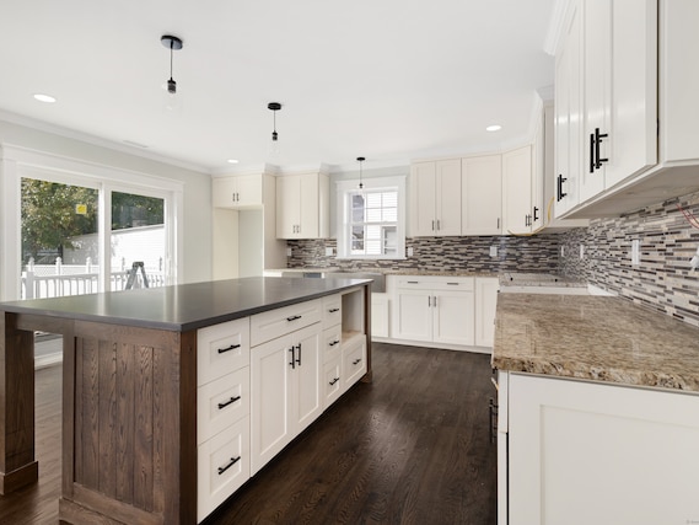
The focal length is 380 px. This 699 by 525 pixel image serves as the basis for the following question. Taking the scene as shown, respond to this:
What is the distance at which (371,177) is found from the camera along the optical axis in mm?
5280

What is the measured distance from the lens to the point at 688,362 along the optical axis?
90 centimetres

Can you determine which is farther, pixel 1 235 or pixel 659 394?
pixel 1 235

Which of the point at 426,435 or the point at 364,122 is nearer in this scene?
the point at 426,435

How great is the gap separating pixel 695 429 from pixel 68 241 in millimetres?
4844

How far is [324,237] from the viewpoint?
5410 millimetres

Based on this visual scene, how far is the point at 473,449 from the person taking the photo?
218 cm

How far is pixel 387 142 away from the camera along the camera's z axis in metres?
4.26

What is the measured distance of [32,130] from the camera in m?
3.46

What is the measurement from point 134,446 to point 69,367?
468mm

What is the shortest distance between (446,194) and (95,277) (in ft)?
13.7

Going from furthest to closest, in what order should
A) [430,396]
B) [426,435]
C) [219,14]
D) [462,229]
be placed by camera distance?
[462,229]
[430,396]
[426,435]
[219,14]

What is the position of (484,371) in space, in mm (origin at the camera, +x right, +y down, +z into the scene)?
(1272, 1033, 3608)

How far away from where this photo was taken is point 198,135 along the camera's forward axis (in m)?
3.94

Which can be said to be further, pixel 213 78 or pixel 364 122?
pixel 364 122

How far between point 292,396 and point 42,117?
3.48m

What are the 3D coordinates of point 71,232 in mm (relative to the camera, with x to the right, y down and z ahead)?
(-2943, -312, 3926)

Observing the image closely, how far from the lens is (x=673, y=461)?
84 cm

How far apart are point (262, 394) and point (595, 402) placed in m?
1.39

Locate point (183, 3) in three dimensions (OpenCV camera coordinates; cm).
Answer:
(-84, -131, 188)

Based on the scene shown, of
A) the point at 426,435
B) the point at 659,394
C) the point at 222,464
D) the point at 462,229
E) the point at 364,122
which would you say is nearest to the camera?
the point at 659,394

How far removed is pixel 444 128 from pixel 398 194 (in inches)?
55.1

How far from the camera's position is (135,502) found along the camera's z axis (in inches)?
57.0
